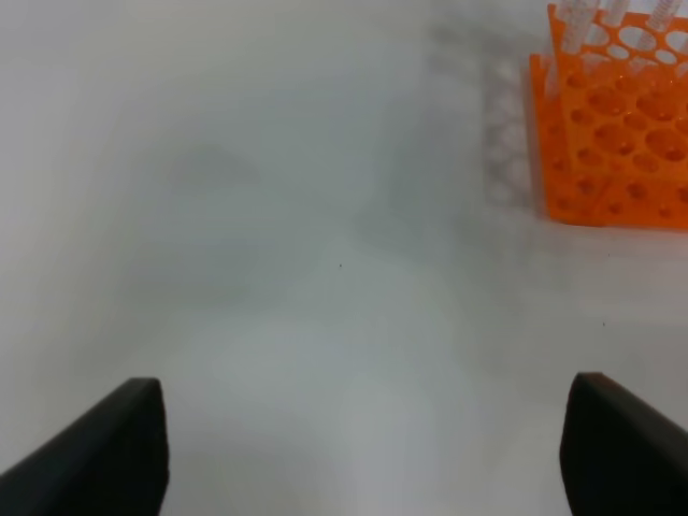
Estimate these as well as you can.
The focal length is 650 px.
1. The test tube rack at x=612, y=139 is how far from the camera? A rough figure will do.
Approximately 45 cm
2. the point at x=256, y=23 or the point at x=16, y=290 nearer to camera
The point at x=16, y=290
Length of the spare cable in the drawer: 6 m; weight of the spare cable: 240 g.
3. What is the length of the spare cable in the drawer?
The spare cable in the drawer is 6 m long.
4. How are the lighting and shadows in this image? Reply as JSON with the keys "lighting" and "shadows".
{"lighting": "soft and fairly even", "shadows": "soft, including one to the left of the orange rack"}
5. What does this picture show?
It shows a mostly empty pale grey surface with an orange rack holding clear tubes at the top right and two dark gripper fingers at the bottom corners.
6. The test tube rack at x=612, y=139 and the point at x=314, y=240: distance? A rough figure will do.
Approximately 22 cm
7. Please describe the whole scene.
A smooth pale grey surface fills most of the view, with an orange plastic rack full of round holes partly visible in the top right corner. A few clear plastic tubes stand in the rack's holes. Two dark gripper fingers reach in from the bottom left and bottom right corners.
